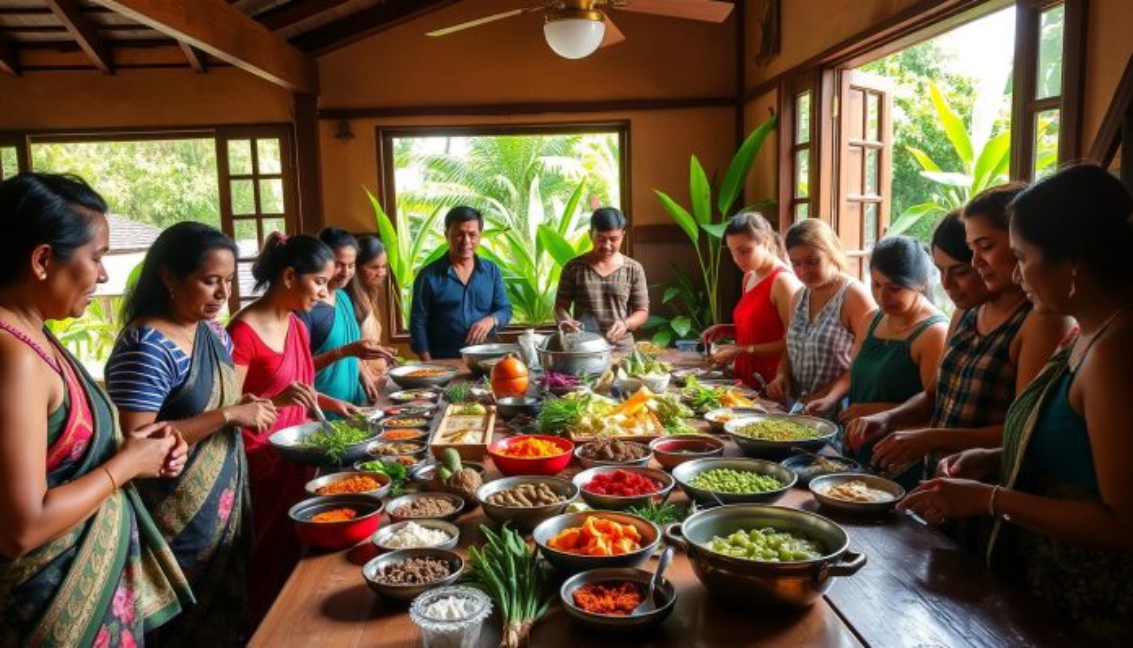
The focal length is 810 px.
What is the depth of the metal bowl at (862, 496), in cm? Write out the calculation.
Opposite edges: (808, 489), (904, 493)
Physical size ≈ 23.8 cm
Size in the image = √((904 − 808)² + (493 − 489)²) = 96 px
Distance = focal length × physical size ÷ size in the image = 810 × 23.8 ÷ 96 = 200.8 cm
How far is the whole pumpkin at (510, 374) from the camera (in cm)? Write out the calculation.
Opposite edges: (510, 355), (510, 397)
Physical size ≈ 15.8 cm
Size in the image = 397 − 355 = 42 px
Distance = focal length × physical size ÷ size in the image = 810 × 15.8 ÷ 42 = 304.7 cm
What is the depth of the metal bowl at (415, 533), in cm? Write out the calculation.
Opposite edges: (371, 536), (460, 535)
Physical size ≈ 19.9 cm
Size in the image = √((460 − 371)² + (536 − 535)²) = 89 px
Distance = focal length × physical size ÷ size in the image = 810 × 19.9 ÷ 89 = 181.1 cm
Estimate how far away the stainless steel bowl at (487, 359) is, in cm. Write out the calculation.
Opposite edges: (462, 361), (521, 352)
Physical size ≈ 28.8 cm
Size in the image = √((521 − 462)² + (361 − 352)²) = 60 px
Distance = focal length × physical size ÷ size in the image = 810 × 28.8 ÷ 60 = 388.8 cm
